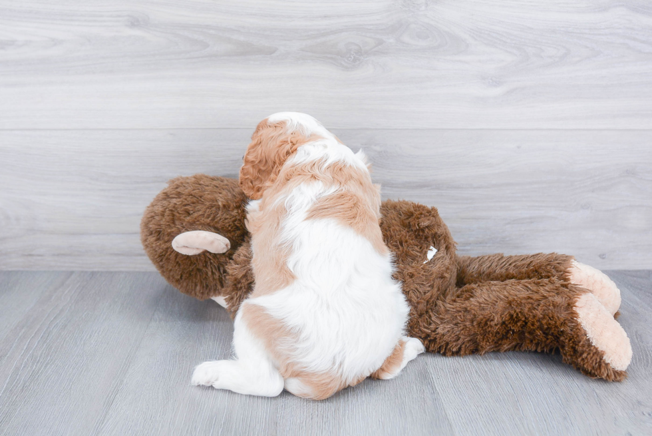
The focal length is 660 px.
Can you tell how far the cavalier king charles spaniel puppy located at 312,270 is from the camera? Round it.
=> That's 57 cm.
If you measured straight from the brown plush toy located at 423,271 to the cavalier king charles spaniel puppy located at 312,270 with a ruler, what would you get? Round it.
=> About 15 cm, straight-line.
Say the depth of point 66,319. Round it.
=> The depth is 72 cm.
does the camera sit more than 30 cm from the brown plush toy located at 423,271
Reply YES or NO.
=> YES
